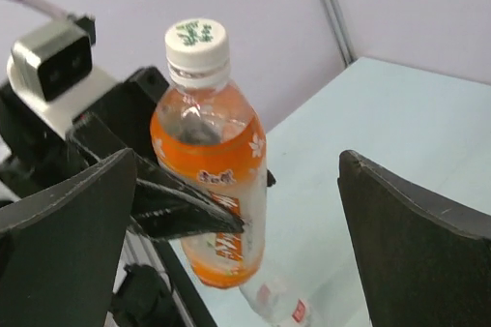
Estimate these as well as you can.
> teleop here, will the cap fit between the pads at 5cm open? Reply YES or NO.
YES
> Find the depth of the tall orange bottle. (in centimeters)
19.4cm
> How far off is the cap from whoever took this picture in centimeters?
17.4cm
